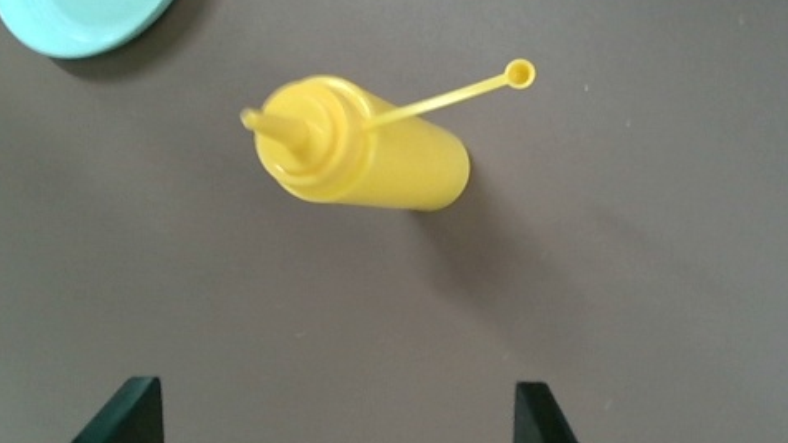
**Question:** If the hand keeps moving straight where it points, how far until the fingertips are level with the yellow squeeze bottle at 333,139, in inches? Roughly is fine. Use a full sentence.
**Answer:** The approach depth from the fingertips to the yellow squeeze bottle at 333,139 is about 3 inches.

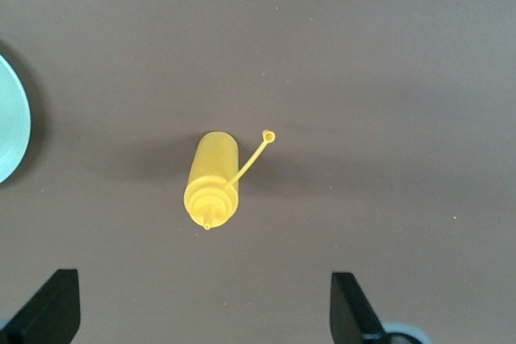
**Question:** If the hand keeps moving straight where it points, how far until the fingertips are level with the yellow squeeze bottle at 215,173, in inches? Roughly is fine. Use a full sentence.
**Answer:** The approach depth from the fingertips to the yellow squeeze bottle at 215,173 is about 8 inches.

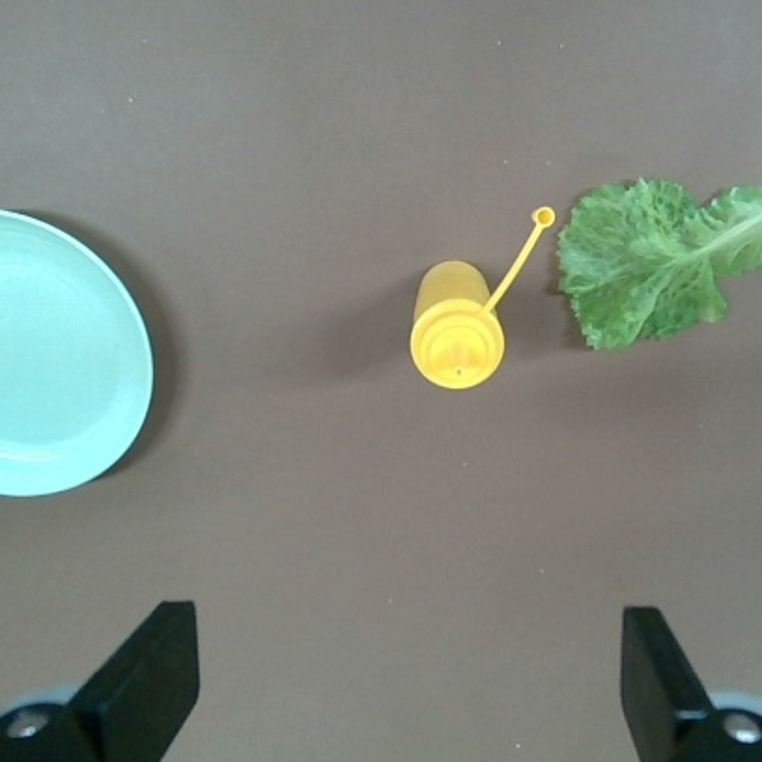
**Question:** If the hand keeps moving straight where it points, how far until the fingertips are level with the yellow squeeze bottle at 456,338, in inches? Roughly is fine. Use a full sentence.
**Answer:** The approach depth from the fingertips to the yellow squeeze bottle at 456,338 is about 8 inches.

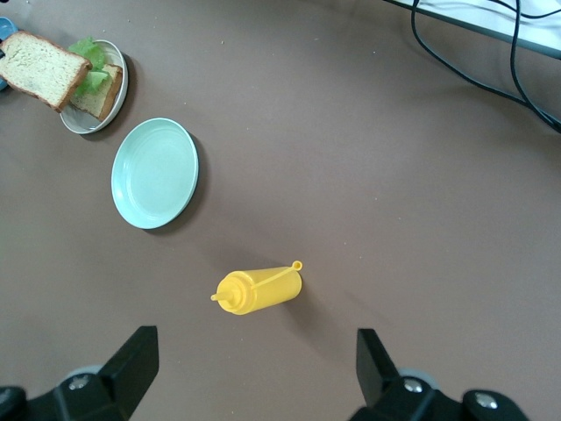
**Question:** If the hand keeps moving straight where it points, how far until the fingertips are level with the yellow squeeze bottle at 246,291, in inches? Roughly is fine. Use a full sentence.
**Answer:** The approach depth from the fingertips to the yellow squeeze bottle at 246,291 is about 7 inches.

